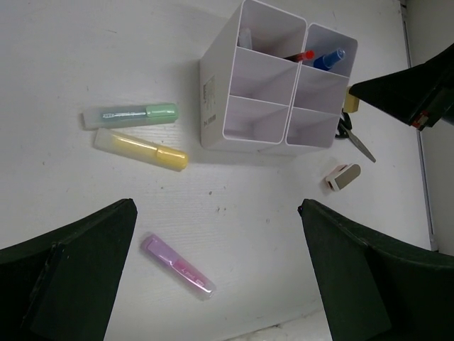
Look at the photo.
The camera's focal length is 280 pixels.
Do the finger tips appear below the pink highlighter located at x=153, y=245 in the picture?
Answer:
Nope.
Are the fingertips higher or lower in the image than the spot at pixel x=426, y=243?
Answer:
The fingertips are higher in the image.
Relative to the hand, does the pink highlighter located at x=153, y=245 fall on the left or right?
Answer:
Left, that's it.
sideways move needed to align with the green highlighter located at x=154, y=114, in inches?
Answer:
Maybe 3.5 in left.
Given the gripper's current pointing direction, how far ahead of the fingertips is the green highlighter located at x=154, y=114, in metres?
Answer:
Around 0.207 m to go.
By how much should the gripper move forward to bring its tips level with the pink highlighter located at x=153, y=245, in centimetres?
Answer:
6.6 cm ahead.
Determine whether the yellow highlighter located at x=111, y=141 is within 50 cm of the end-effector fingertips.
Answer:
yep
